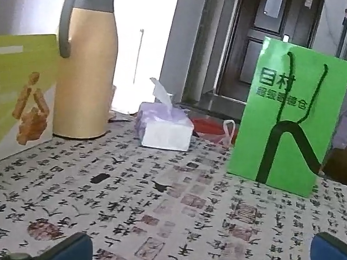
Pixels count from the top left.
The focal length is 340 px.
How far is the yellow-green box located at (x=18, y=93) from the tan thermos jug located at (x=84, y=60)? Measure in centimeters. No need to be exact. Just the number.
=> 15
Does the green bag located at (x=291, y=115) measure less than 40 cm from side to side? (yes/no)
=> yes
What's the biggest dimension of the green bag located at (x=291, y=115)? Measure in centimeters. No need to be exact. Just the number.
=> 28
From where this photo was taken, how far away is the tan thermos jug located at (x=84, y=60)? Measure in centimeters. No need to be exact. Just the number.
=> 62
